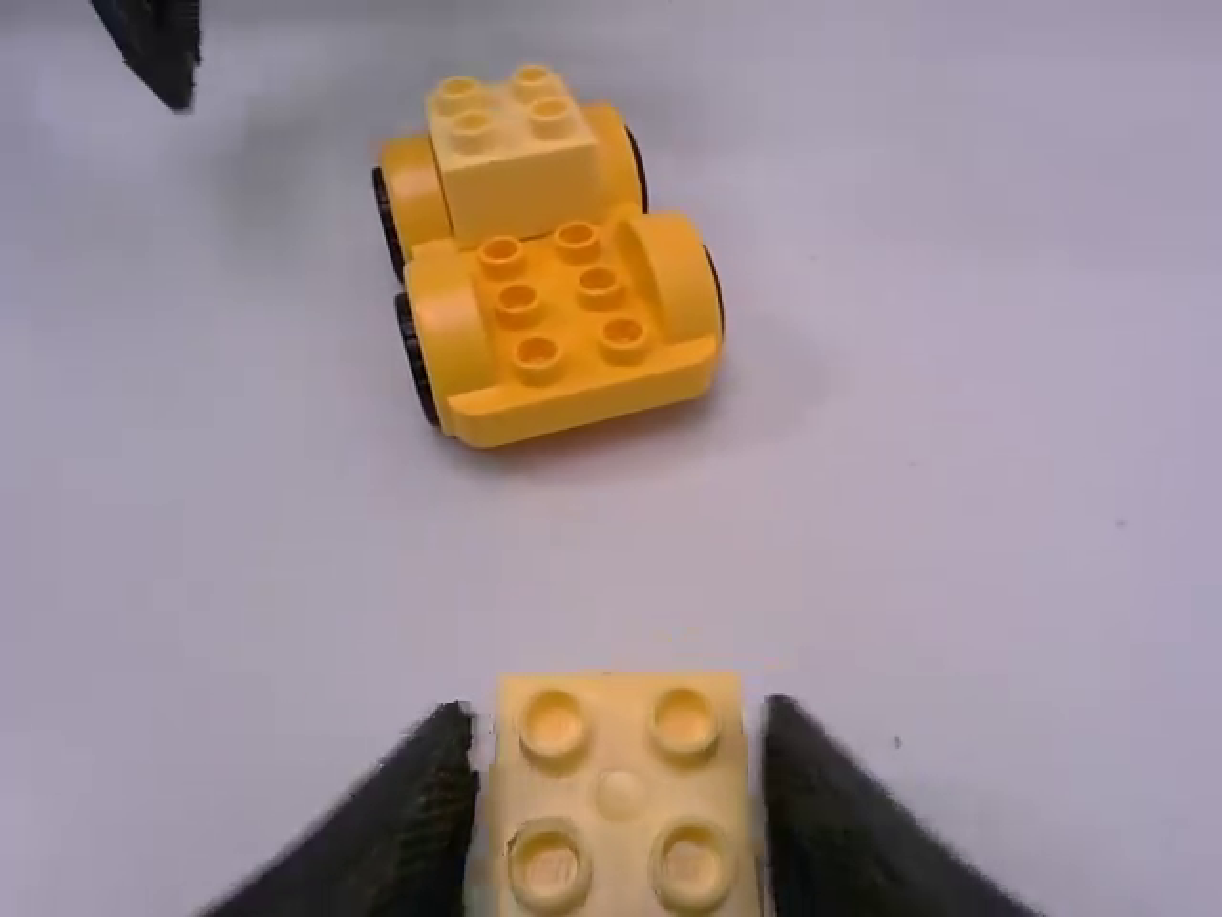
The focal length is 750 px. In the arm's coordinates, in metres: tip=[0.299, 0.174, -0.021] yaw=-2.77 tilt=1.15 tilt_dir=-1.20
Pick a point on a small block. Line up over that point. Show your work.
Small block: pixel (621, 841)
Going straight down, the gripper lands at: (619, 745)
Gap right in the image ≈ 0.001 m
Gap up in the image ≈ -0.012 m
Image right, in the arm's axes = (cos(yaw), sin(yaw)) = (cos(-2.77), sin(-2.77)) = (-0.932, -0.363)
Image up, in the arm's axes = (-sin(yaw), cos(yaw)) = (0.363, -0.932)
Move = gap right · image right + gap up · image up = 0.001 · (-0.932, -0.363) + (-0.012) · (0.363, -0.932) = (-0.005, 0.011) m
New position = tip + move = (0.299, 0.174) + (-0.005, 0.011) = (0.294, 0.185) m
Length of the move = √((-0.005)² + 0.011²) = 0.012 m
Lined up already (within 0.02 m)? 0.012 < 0.02, so yes
